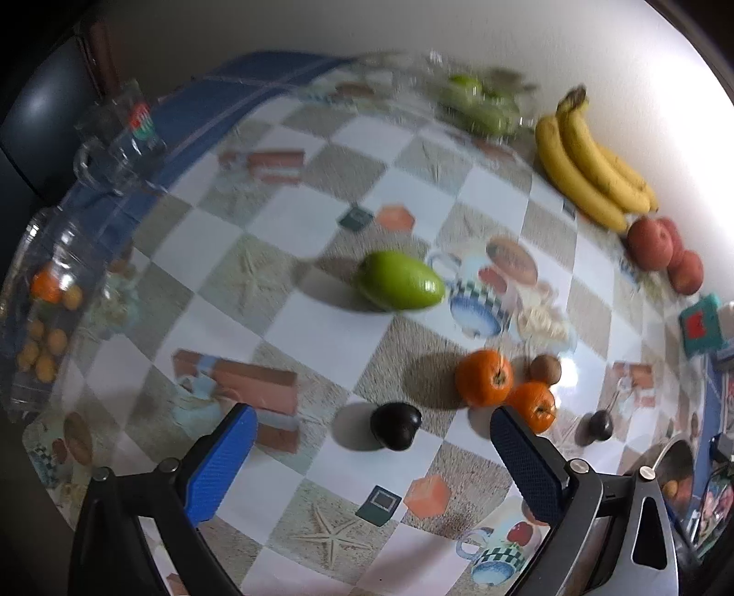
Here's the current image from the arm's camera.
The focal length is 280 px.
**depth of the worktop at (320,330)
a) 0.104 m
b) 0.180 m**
b

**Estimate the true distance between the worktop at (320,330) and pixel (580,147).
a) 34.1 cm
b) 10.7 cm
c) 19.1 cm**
a

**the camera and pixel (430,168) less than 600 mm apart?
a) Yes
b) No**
a

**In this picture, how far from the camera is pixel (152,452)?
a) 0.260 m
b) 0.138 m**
b

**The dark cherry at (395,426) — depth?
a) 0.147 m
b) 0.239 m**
a

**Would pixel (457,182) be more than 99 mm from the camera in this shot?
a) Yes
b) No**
a

